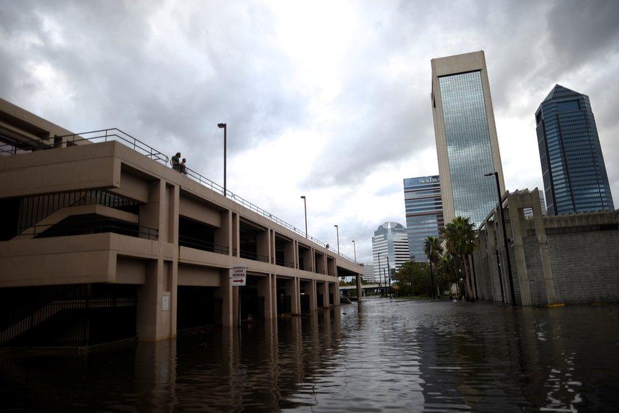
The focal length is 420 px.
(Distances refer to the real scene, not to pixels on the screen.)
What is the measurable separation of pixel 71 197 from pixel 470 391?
21.3 meters

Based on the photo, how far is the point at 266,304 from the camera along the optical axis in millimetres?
37500

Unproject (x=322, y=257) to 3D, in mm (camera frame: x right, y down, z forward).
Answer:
(1866, 7237, 60406)

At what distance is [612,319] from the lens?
20.5 metres

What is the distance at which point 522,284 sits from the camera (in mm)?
38188

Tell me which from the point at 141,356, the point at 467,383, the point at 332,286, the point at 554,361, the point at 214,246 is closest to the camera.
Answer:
the point at 467,383

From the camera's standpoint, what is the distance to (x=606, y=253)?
36562 millimetres

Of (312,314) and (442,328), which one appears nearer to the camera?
(442,328)

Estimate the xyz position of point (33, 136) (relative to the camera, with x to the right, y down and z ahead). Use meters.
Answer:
(-17.53, -4.45, 26.72)

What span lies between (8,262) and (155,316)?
22.5 feet

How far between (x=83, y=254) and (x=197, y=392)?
488 inches

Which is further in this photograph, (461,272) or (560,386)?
(461,272)

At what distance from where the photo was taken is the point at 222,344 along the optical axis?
58.4 ft

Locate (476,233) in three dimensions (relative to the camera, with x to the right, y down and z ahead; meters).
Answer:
(25.54, 4.12, 64.31)

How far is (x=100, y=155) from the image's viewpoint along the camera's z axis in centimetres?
1920

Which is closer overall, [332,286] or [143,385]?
[143,385]

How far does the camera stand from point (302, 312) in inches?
1877

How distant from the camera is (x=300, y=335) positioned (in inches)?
827

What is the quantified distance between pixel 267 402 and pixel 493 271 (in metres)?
50.0

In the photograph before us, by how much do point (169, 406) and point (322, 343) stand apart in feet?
33.4

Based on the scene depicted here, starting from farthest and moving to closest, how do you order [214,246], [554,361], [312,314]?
[312,314], [214,246], [554,361]

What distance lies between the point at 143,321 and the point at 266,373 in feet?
42.8

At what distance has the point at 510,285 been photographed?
1421 inches
